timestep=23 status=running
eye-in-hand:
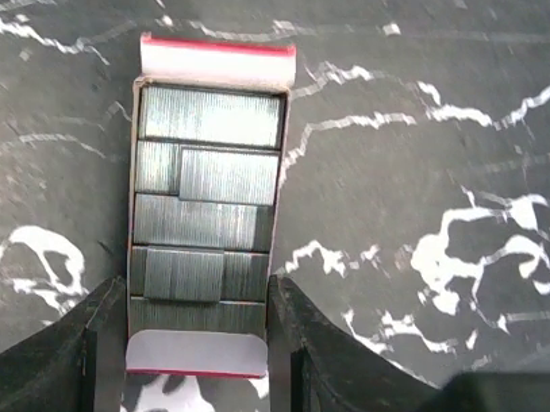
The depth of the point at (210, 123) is 5.4 inches.
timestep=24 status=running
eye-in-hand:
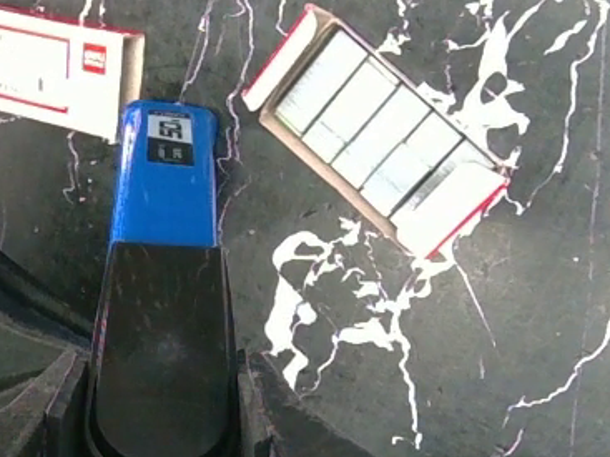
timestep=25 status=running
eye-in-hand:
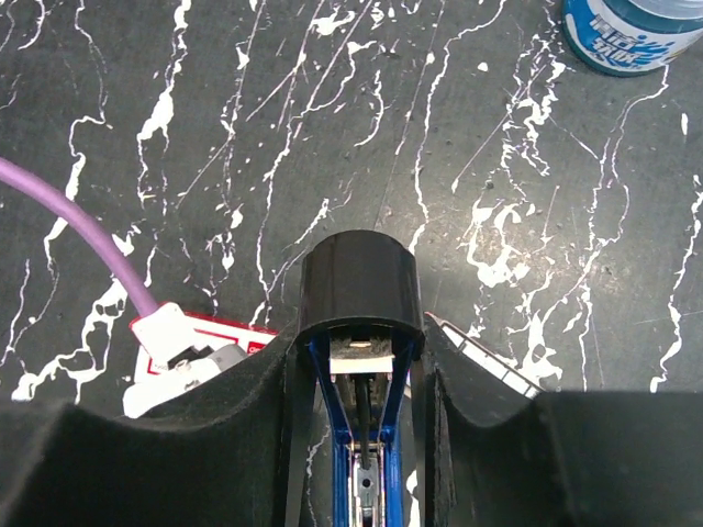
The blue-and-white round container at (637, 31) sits 7.3 inches from the camera.
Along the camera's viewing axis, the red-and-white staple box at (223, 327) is 9.3 inches out.
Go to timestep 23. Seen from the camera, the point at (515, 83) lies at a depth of 6.6 inches.
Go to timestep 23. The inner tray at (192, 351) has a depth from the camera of 5.7 inches.
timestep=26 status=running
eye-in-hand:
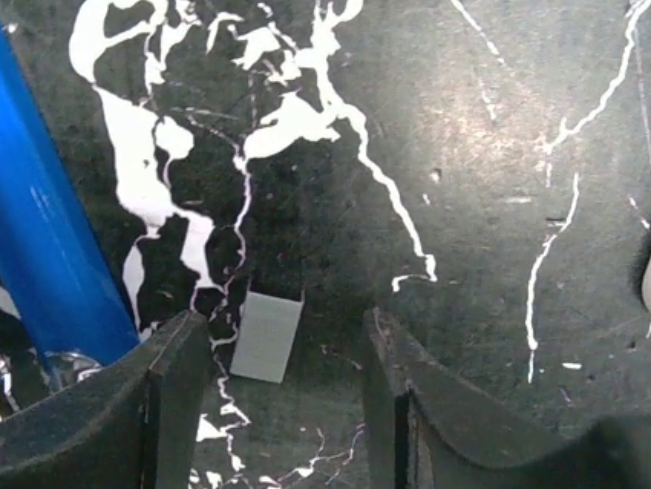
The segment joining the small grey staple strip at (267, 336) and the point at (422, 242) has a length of 1.7 inches.
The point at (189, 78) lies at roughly 5.1 inches from the camera.
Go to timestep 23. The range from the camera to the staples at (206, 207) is 5.5 inches.
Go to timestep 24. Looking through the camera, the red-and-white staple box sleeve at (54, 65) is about 9.9 inches away.
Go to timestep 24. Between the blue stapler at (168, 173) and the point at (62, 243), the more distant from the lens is the point at (62, 243).
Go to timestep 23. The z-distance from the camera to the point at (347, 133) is 6.3 inches.
